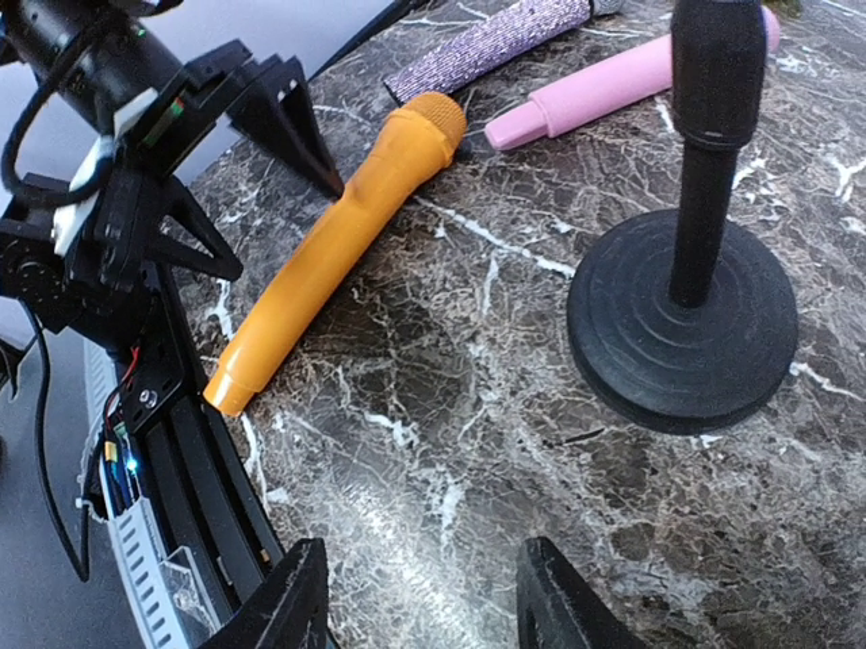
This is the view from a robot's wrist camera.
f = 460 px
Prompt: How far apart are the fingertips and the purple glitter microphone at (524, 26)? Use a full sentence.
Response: The Euclidean distance from the gripper fingertips to the purple glitter microphone at (524, 26) is 35.9 cm.

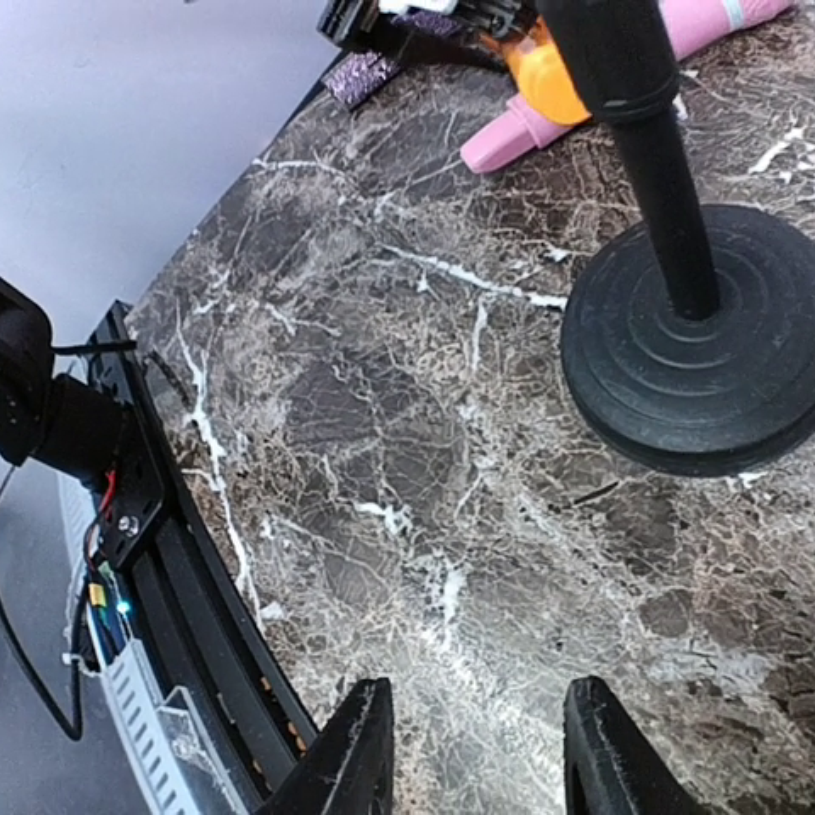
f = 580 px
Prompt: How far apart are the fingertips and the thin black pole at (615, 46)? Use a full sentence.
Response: The Euclidean distance from the gripper fingertips to the thin black pole at (615, 46) is 12.6 cm.

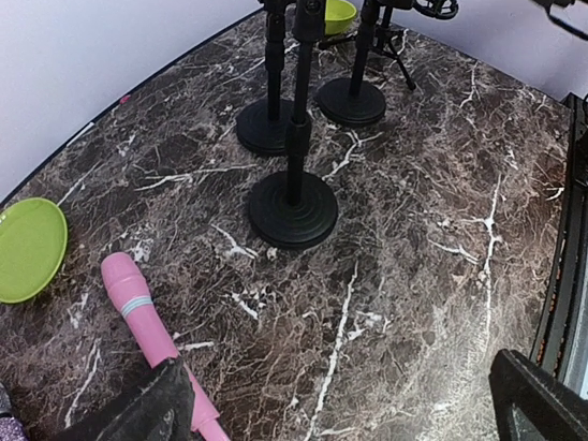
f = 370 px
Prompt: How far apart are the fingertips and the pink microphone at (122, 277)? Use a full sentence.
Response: The Euclidean distance from the gripper fingertips to the pink microphone at (122, 277) is 32.2 cm.

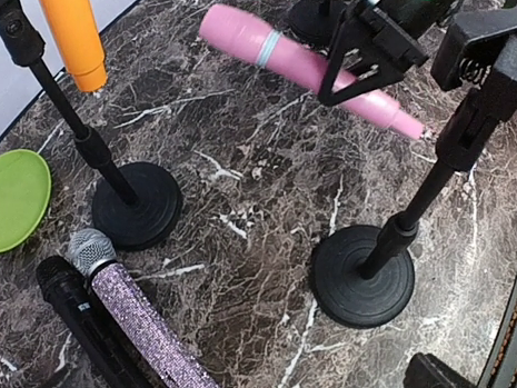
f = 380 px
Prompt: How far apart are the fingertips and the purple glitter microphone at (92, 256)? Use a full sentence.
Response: The Euclidean distance from the gripper fingertips to the purple glitter microphone at (92, 256) is 31.2 cm.

